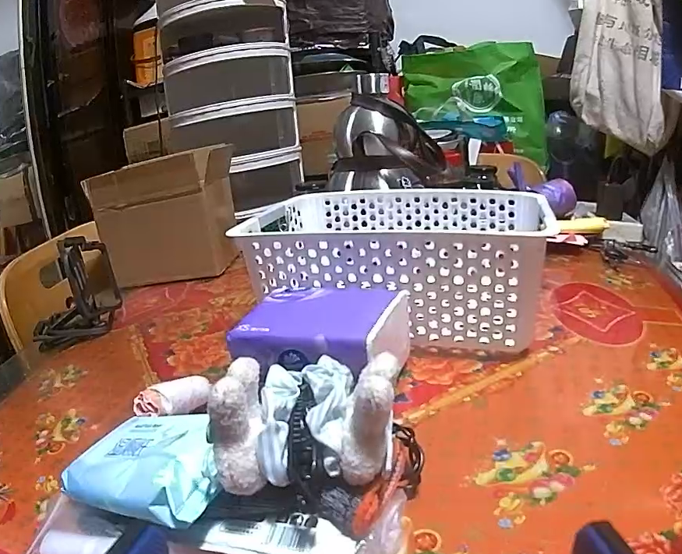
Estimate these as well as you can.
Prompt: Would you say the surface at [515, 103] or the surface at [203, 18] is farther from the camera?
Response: That would be the surface at [515, 103].

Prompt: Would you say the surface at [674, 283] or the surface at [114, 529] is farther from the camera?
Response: That would be the surface at [674, 283].

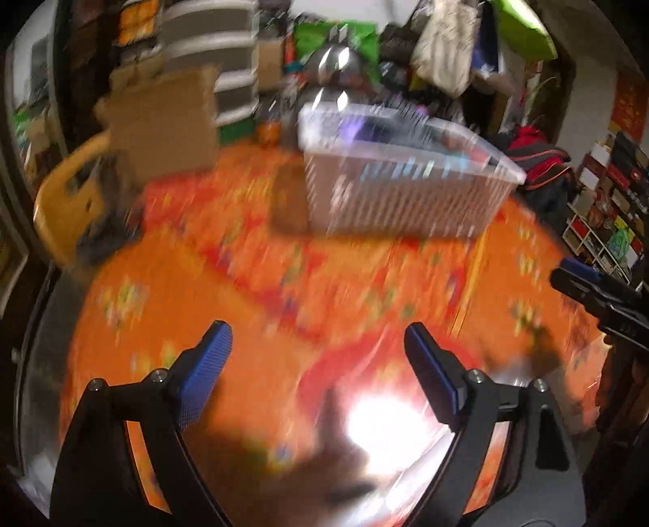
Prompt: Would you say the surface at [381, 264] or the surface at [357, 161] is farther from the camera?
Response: That would be the surface at [381, 264].

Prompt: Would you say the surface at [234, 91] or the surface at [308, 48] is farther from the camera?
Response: That would be the surface at [308, 48].

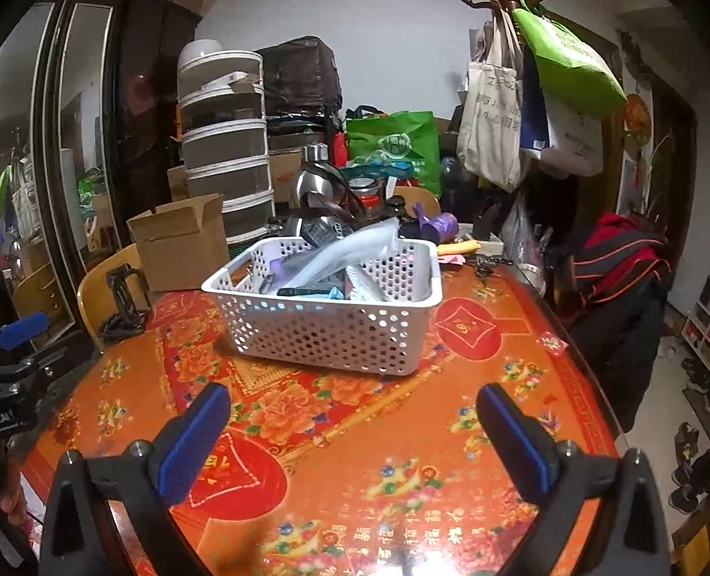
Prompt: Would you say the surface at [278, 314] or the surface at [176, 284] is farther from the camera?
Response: That would be the surface at [176, 284].

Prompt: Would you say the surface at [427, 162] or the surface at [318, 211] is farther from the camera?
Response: That would be the surface at [427, 162].

